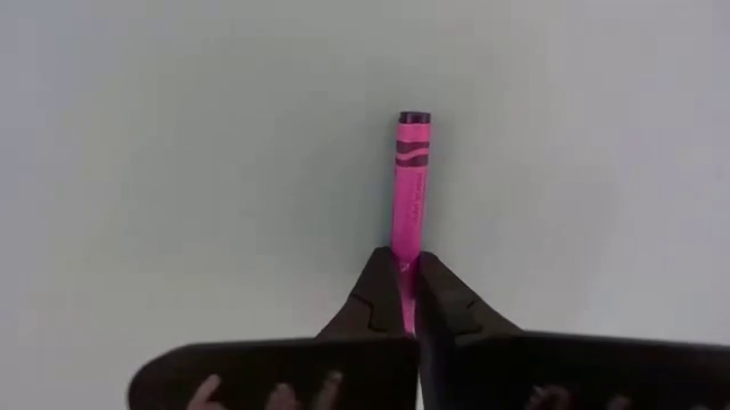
depth from camera for the point at [121, 322] -> 104 mm
I want to know how far the pink crayon @ [408, 182] is from the camera. -> 96 mm
Is the point at [475, 194] nearer than 200 mm to the camera or not? Return a boolean. -> true
